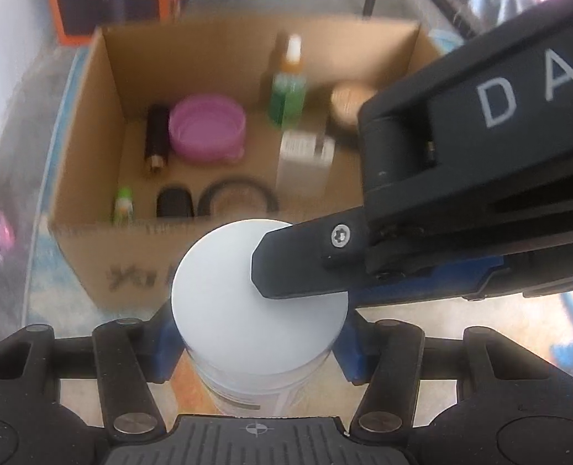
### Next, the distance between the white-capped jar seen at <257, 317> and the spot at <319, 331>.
Around 16 mm.

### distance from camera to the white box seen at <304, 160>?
Around 312 mm.

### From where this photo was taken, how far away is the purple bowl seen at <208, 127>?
Around 362 mm.

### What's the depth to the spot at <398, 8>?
Around 1501 mm.

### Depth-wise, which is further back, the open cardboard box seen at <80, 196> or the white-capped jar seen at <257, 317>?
The open cardboard box.

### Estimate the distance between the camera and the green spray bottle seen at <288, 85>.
Around 348 mm.

